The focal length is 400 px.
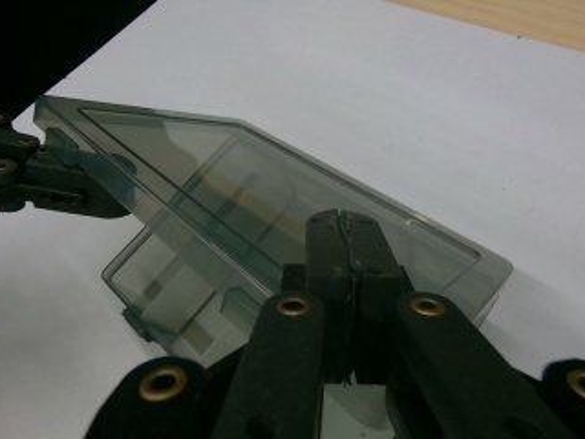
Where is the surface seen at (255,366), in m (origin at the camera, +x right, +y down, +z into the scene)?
(-0.005, 0.020, 0.055)

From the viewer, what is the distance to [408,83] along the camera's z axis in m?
0.32

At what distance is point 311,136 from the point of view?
0.32m

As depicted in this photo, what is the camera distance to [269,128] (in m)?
0.33

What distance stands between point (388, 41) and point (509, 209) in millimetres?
190

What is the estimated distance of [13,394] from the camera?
0.28 metres

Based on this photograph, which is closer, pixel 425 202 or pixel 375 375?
pixel 375 375

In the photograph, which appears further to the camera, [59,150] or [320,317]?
[59,150]

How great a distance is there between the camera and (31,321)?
0.31 metres

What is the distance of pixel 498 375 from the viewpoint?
0.172 ft

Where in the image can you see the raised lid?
[284,200]

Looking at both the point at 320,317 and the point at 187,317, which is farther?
the point at 187,317

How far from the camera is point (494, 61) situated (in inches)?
11.90

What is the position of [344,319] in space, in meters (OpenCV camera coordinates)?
(0.010, 0.019, 0.078)

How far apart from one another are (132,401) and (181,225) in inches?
2.91

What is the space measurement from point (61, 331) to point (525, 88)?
38.3cm

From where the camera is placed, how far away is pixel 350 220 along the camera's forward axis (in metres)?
0.10

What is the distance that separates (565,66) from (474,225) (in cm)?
14.9
